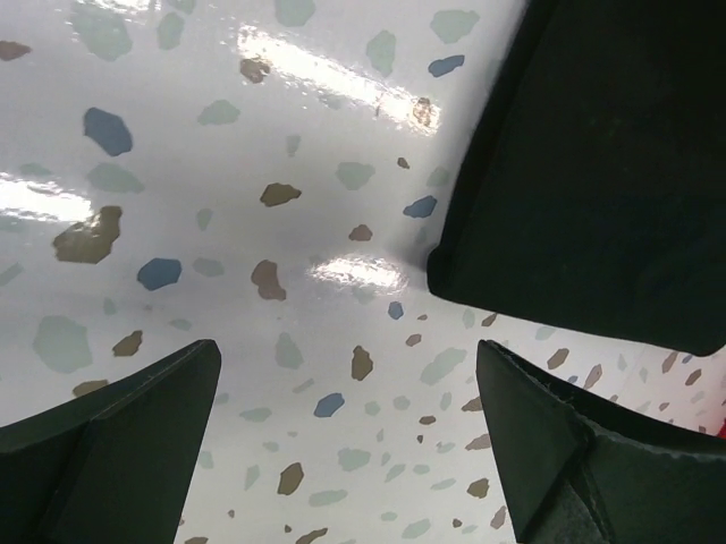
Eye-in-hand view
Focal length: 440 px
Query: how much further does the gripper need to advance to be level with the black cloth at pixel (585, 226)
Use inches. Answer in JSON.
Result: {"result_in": 3.1}
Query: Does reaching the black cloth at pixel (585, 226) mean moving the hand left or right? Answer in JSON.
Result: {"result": "right"}
